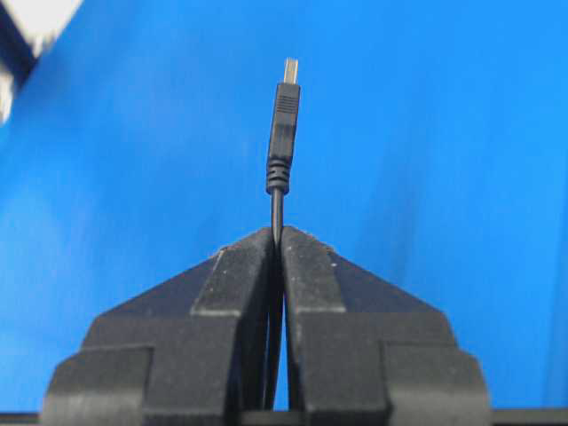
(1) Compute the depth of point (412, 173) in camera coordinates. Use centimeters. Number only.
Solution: 24.7
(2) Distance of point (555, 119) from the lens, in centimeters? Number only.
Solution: 25.8
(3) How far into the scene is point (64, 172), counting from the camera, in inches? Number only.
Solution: 9.8
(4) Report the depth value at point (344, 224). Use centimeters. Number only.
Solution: 23.7
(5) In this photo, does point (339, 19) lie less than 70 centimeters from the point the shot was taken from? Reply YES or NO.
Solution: YES
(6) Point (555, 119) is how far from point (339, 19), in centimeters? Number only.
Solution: 11.1
